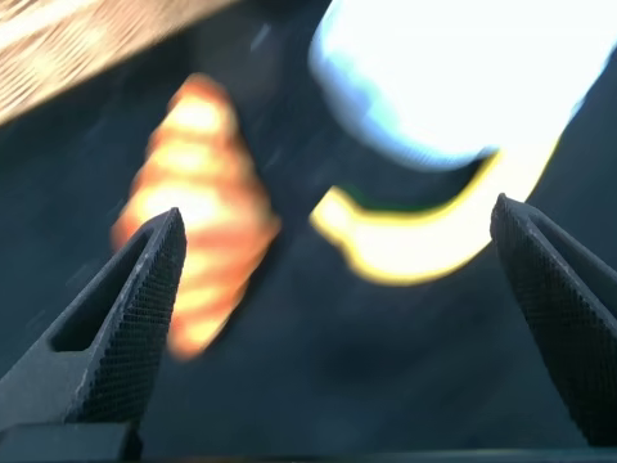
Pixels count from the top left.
1. depth of point [500, 327]
I need it in cm. A rough figure will do.
29 cm
2. Is the distance from the camera to point [17, 347] greater than the distance to point [139, 287]?
Yes
3. How much distance separates the camera from point [40, 148]? I need it in cm. A rough figure will do.
25 cm
4. Camera-to-point [46, 86] range? I need it in cm. A rough figure will do.
24 cm
5. Please verify whether the lens is less than 18 cm from point [255, 89].
No
6. What's the distance from my viewpoint to point [392, 278]? I need it in cm. A rough figure will do.
28 cm
7. What's the straight distance from point [392, 278] over to point [40, 148]? I need it in cm. A rough figure will do.
24 cm
